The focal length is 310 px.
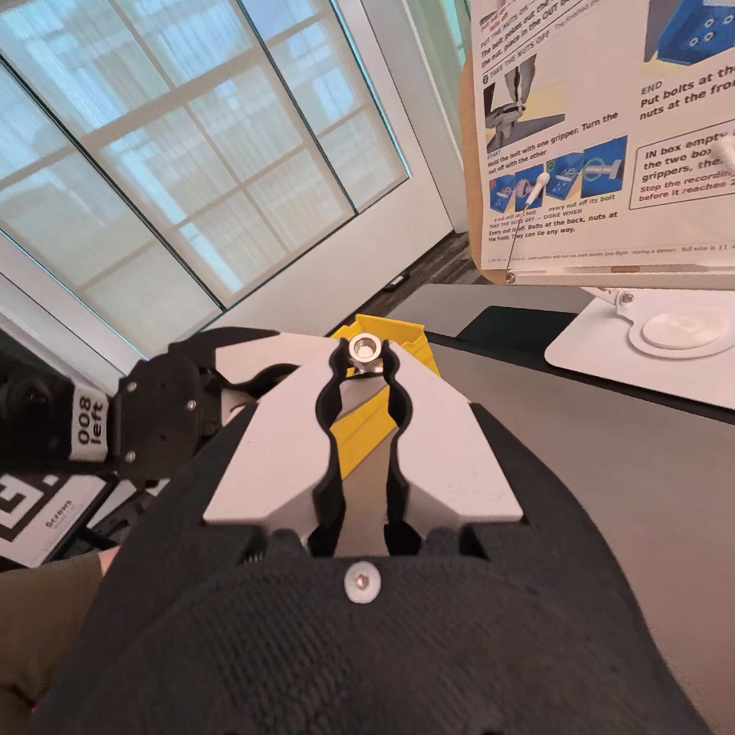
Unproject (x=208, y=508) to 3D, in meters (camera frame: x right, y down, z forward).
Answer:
(-0.034, 0.030, 0.065)

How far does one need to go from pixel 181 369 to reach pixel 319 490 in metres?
0.149

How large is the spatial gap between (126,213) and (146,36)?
1.154 metres

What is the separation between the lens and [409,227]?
320.6 centimetres

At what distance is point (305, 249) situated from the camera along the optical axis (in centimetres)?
285.3

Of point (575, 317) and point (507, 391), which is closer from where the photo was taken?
point (507, 391)

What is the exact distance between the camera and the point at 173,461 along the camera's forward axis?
0.166 metres

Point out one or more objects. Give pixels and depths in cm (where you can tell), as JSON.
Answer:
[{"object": "grey table", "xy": [557, 457], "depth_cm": 30.5}, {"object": "yellow bin", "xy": [381, 401]}, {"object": "silver hex nut", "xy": [364, 347], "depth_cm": 15.8}, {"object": "marker card", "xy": [40, 513], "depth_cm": 64.3}, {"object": "board", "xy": [596, 139], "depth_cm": 23.6}]

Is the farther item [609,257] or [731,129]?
[609,257]

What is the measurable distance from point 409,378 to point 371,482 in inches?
13.20

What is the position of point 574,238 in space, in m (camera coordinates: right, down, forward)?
(0.181, -0.113, 0.270)

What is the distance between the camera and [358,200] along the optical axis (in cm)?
296.9

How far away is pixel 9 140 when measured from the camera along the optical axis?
6.267ft

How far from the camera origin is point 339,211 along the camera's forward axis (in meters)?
2.916

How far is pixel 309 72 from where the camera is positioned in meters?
2.555

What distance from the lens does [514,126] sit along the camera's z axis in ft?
0.933

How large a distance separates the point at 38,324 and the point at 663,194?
9.518 feet

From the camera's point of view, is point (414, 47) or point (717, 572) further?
point (414, 47)
